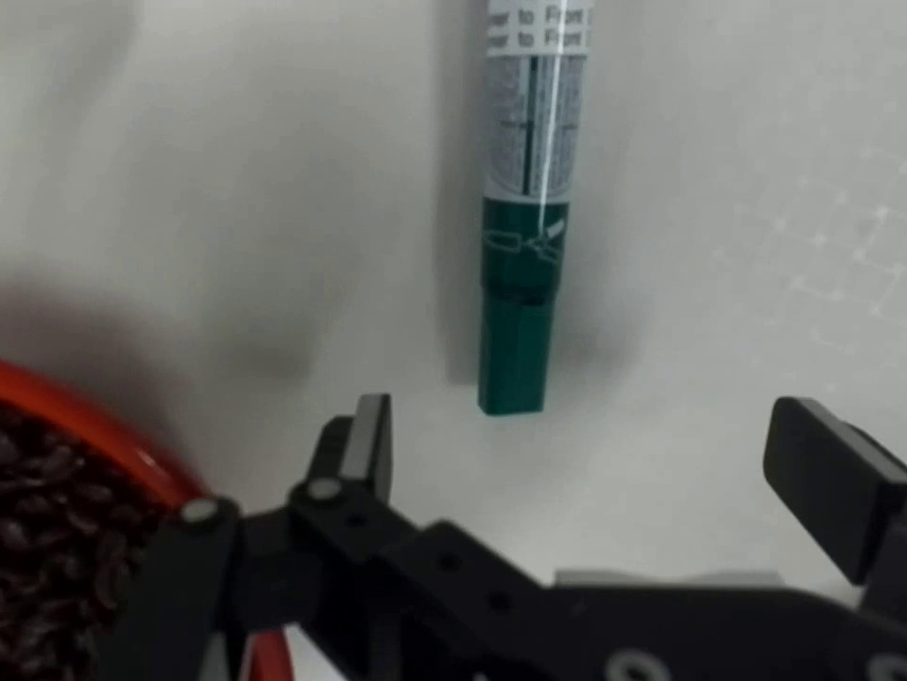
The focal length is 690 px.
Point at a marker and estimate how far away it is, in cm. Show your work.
Position in the image: (539, 29)
Edges: (484, 204), (569, 208)
Size in pixels = √((569 - 484)² + (208 - 204)²) = 85 px
True size ≈ 1.9 cm
Depth = focal length · true size / size in pixels = 690 · 1.9 / 85 = 15.4 cm
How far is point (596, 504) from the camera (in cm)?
19.7
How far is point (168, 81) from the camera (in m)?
0.162
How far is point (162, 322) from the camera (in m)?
0.179
